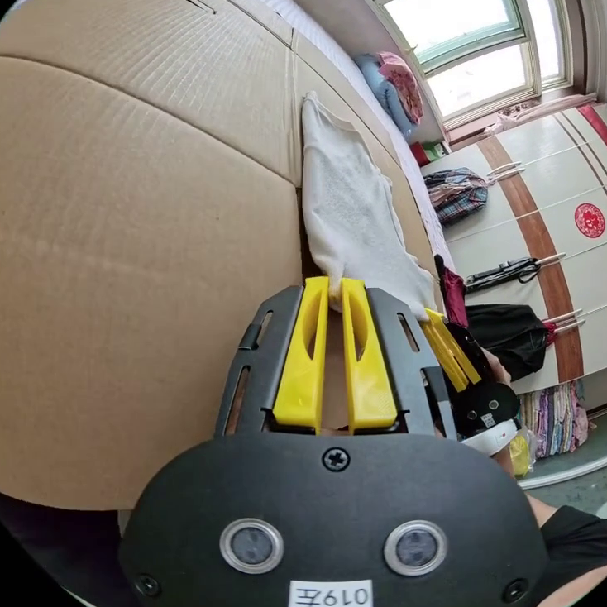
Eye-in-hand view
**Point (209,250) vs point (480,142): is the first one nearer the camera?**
Yes.

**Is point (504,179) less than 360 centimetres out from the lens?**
Yes.

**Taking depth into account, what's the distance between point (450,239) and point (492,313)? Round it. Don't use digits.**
Ninety-six centimetres.

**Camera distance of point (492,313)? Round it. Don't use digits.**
One hundred seventy-one centimetres.

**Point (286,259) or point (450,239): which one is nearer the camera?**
Point (286,259).

